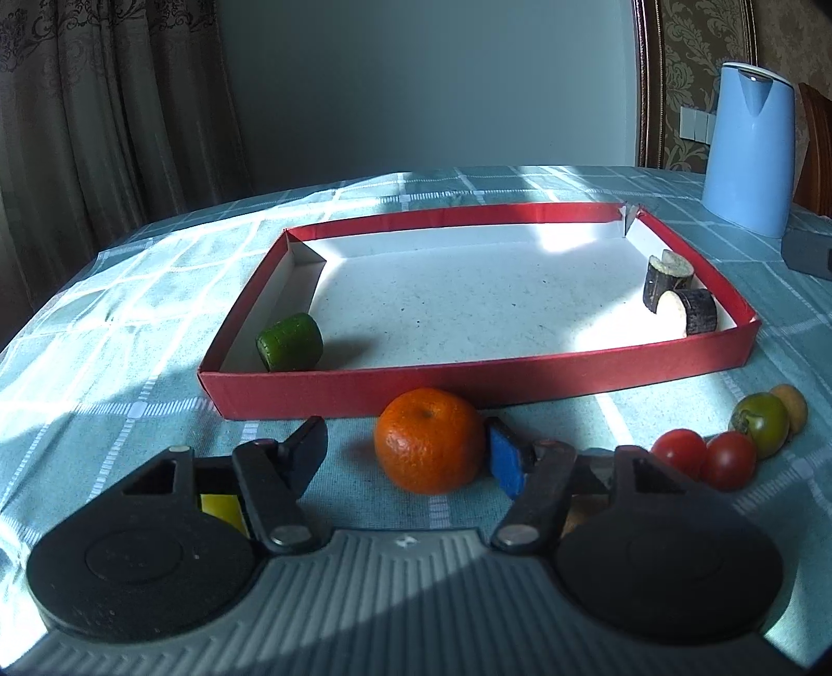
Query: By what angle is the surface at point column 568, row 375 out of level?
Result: roughly 81 degrees
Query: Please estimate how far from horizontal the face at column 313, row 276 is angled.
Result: roughly 0 degrees
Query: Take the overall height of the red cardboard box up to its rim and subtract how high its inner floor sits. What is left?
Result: roughly 3.2 centimeters
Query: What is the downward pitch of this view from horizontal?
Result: roughly 38 degrees
